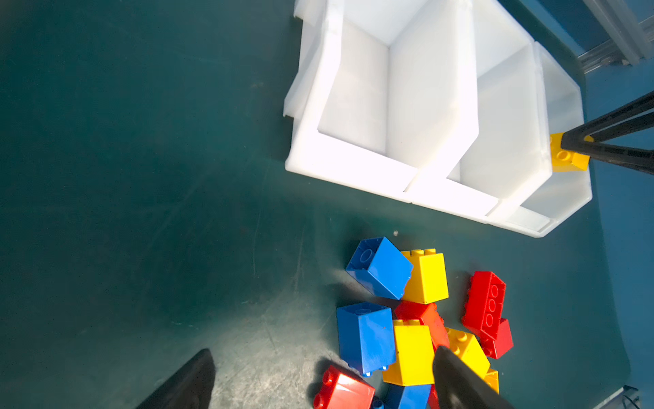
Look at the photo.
[request] If the blue lego @ (380, 267) were shoved straight toward the red lego @ (484, 304), which way would it slide in the camera's view, left or right?
[reply] Right.
[request] Of the two ends of the x-interval covering the red lego @ (484, 304) and the blue lego @ (380, 267), which, right or left, is set by the red lego @ (484, 304)?
[reply] Right.
[request] Printing this photo line by line beginning at the top, would the yellow cube @ (412, 369) start printing later than the red lego @ (484, 304)?
[reply] Yes.
